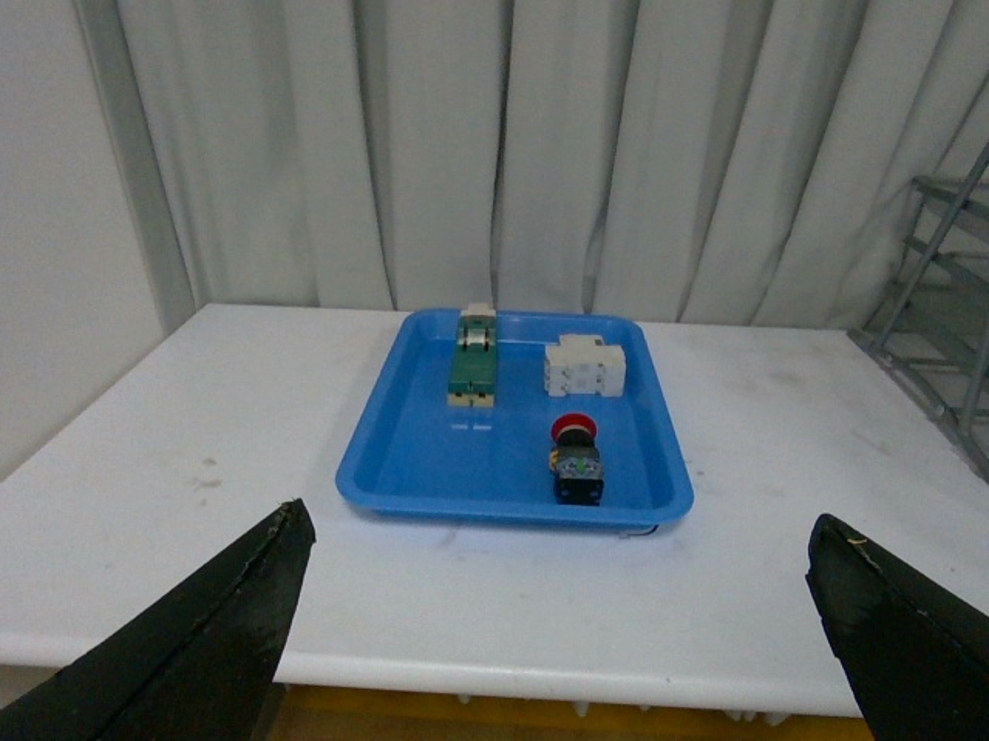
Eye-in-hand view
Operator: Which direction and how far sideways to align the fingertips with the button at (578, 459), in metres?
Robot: 0.056 metres right
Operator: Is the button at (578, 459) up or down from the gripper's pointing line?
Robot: down
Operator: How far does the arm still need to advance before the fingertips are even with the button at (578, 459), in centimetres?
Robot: approx. 29.9 centimetres
